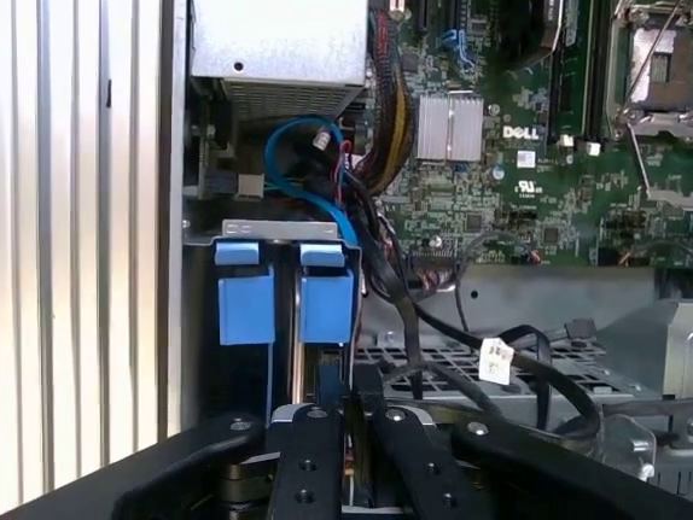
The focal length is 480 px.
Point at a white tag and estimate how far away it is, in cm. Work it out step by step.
Pixel: (495, 357)
Edge pixels: (479, 358), (510, 362)
Span in pixels = sqrt((510 - 479)**2 + (362 - 358)**2) = 31 px
Actual span ~ 1.6 cm
Distance = focal length * actual span / span in pixels = 480 * 1.6 / 31 = 24.8 cm
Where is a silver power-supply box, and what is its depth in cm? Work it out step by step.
Pixel: (278, 6)
Edge pixels: (192, 30), (366, 30)
Span in pixels = 366 - 192 = 174 px
Actual span ~ 6.1 cm
Distance = focal length * actual span / span in pixels = 480 * 6.1 / 174 = 16.8 cm
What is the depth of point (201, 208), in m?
0.201
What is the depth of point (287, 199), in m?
0.251
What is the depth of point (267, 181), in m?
0.243
